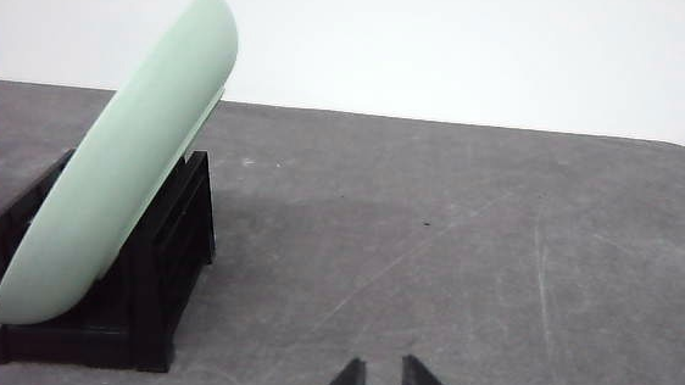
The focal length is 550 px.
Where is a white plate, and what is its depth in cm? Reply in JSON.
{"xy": [127, 154], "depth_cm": 21.2}
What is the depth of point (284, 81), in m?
0.689
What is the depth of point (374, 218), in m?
0.466
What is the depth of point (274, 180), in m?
0.509
